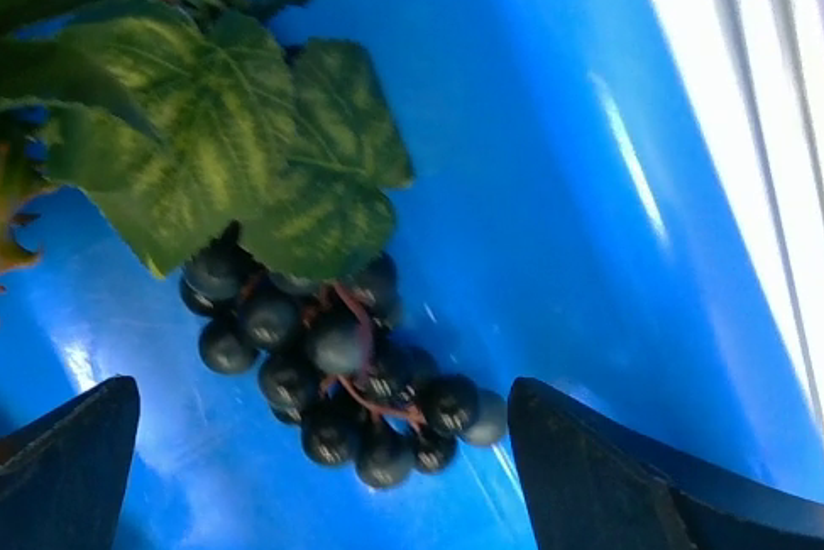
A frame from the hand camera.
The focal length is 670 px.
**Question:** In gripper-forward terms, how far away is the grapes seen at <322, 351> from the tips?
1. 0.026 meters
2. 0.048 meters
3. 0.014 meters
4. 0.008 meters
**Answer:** 1

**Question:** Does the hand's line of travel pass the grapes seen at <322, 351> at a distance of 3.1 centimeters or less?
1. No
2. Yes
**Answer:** 2

